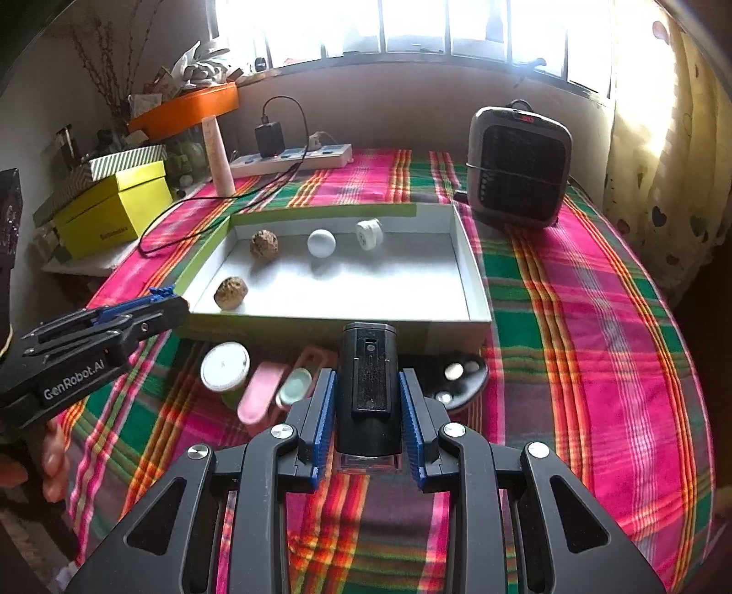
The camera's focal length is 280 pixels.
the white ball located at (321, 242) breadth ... 3 centimeters.
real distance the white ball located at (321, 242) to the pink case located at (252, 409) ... 16 centimeters.
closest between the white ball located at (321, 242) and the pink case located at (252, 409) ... The pink case.
